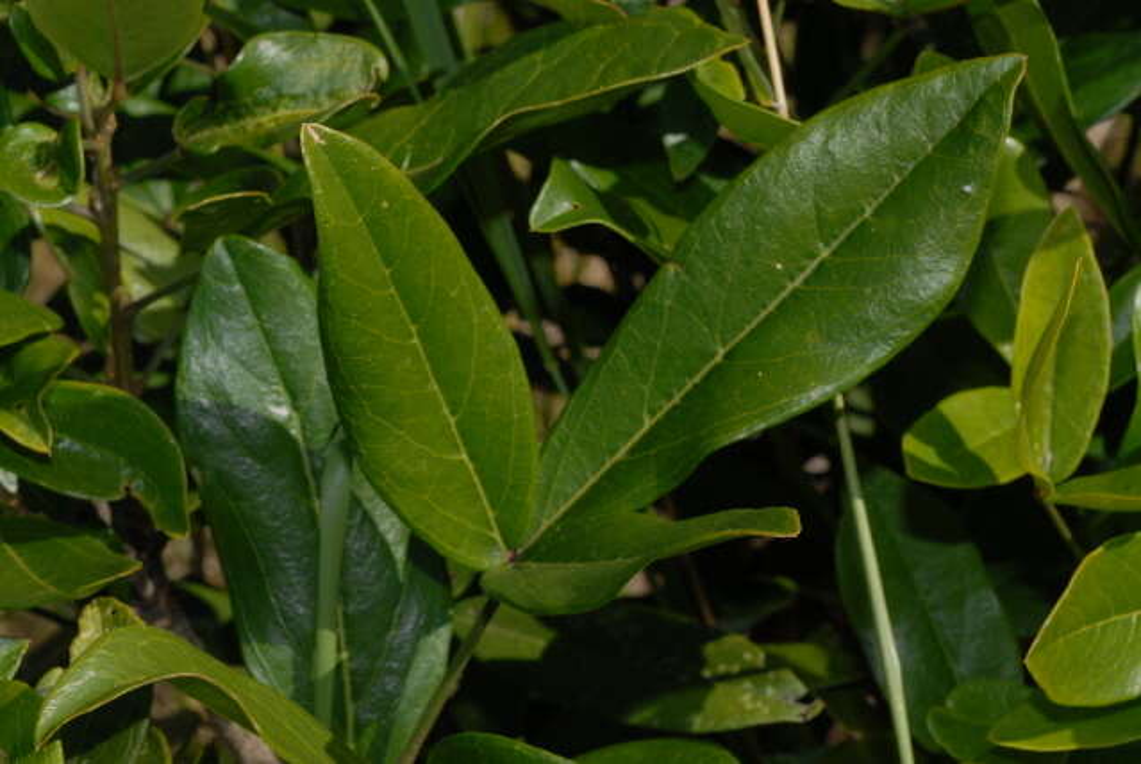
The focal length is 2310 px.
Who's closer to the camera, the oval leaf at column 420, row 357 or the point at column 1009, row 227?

The oval leaf at column 420, row 357 is in front.

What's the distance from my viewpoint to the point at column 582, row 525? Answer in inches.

Maybe 12.0 in.

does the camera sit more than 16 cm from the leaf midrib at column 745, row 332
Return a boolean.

true

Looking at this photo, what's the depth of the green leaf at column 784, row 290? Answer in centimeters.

30.8 cm or so.

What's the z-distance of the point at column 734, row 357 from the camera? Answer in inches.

12.2 in.

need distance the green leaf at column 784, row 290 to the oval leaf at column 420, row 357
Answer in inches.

It comes to 2.0 in.

